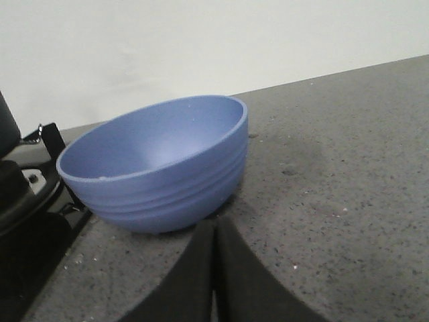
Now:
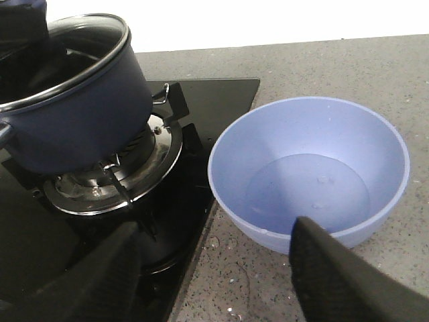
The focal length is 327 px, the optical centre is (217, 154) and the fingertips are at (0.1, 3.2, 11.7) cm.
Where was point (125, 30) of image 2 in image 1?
out of view
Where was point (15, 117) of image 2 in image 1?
out of view
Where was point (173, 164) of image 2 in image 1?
[44, 201]
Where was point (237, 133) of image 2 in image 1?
[100, 138]
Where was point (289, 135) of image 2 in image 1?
[158, 142]
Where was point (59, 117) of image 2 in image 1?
out of view
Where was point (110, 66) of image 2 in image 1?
out of view
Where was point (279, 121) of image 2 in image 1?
[145, 127]
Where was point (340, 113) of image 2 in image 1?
[201, 110]
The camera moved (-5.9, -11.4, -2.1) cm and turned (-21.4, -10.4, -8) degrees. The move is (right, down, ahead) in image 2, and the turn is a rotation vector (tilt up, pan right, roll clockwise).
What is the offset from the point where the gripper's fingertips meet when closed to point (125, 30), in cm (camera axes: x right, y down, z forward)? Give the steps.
Same point in image 1: out of view, so can't triangulate
Estimated depth ≈ 31.0 cm
Right of the camera ≈ -8.6 cm
Down from the camera ≈ -11.6 cm
From the fingertips = (right, down, depth) − fingertips = (-8.6, -11.6, 31.0) − (0.1, 3.2, 11.7) = (-8.7, -14.8, 19.3) cm
If I closed now, would that point be between the fingertips? no
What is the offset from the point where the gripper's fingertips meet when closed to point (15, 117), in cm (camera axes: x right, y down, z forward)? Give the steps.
Same point in image 1: out of view, so can't triangulate
Estimated depth ≈ 26.8 cm
Right of the camera ≈ -16.3 cm
Down from the camera ≈ -3.0 cm
From the fingertips = (right, down, depth) − fingertips = (-16.3, -3.0, 26.8) − (0.1, 3.2, 11.7) = (-16.4, -6.2, 15.1) cm
If I closed now, would that point be between the fingertips? no
